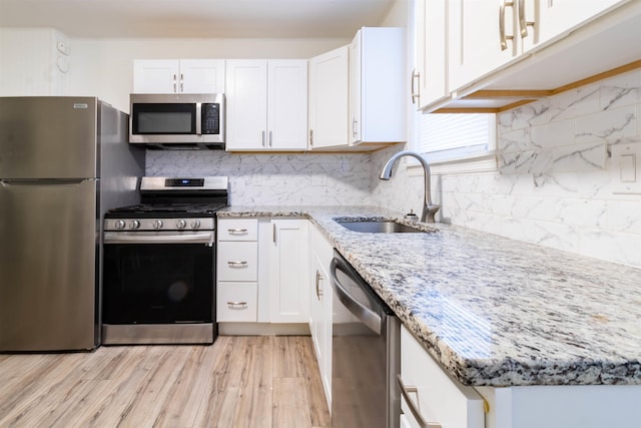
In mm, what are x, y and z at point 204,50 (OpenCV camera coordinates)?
(-1024, -1445, 3172)

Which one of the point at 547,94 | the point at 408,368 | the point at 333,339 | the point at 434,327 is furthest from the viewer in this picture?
the point at 333,339

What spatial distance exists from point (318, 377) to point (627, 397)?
1.82 metres

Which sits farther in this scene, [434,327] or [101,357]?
[101,357]

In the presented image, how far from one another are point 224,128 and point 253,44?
923 mm

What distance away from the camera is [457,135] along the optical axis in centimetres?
186

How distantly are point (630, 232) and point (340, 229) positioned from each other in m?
0.99

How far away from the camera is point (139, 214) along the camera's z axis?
7.98ft

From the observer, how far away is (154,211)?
2471mm

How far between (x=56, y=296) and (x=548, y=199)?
9.16 feet

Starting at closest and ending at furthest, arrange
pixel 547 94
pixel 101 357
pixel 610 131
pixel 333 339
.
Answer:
pixel 610 131, pixel 547 94, pixel 333 339, pixel 101 357

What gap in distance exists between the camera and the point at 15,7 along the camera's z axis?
264 cm

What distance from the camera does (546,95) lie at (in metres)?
1.16

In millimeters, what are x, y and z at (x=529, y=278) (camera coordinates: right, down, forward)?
(453, 139, 777)

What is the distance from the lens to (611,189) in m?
0.96

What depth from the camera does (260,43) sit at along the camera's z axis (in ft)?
10.4

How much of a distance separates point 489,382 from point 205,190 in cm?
294

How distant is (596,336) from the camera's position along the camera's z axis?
0.47 metres

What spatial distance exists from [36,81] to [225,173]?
172 centimetres

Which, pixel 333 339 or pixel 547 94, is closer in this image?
pixel 547 94

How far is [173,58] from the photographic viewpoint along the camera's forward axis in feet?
10.4

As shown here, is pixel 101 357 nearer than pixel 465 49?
No

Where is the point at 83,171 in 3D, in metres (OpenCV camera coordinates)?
(-1.53, -0.27, 2.31)
